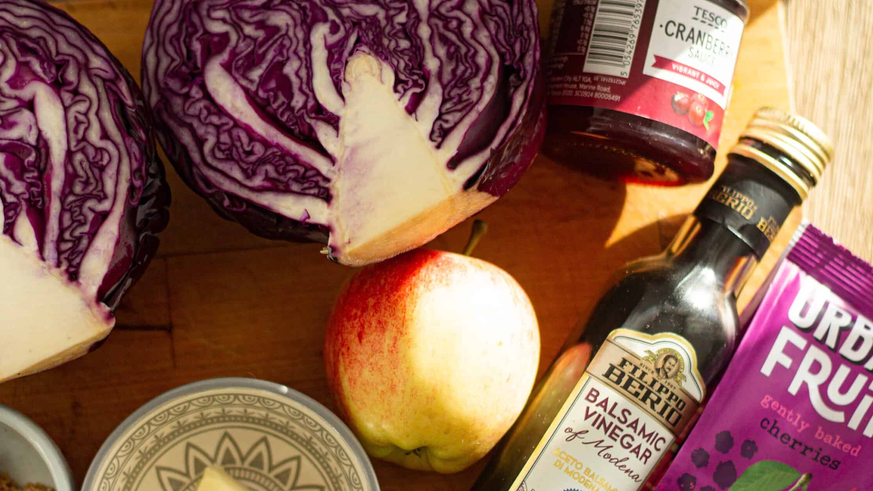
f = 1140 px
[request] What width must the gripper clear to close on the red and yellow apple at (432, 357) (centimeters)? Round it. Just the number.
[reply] 8
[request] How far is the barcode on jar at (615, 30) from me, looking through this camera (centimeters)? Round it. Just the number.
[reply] 40
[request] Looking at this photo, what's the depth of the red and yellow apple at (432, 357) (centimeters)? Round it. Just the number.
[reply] 39
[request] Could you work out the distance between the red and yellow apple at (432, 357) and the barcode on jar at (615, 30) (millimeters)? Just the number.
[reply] 130
